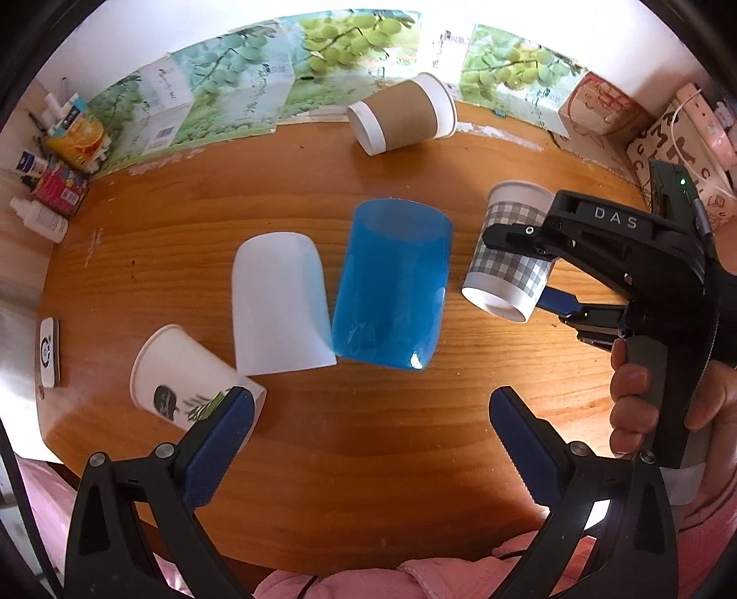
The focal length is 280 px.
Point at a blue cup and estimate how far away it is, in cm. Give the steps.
Location: (387, 317)
Opposite edges: (378, 364), (410, 201)
Span in the image = √((410 − 378)² + (364 − 201)²) = 166 px
True span ≈ 10.0 cm
Depth = focal length × true span / span in the image = 280 × 10.0 / 166 = 16.9 cm
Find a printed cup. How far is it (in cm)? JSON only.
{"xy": [408, 113], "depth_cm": 19.4}
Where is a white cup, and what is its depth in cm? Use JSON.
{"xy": [175, 375], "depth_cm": 14.3}
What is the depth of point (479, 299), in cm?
20.0
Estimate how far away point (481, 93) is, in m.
0.263
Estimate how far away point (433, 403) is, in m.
0.201
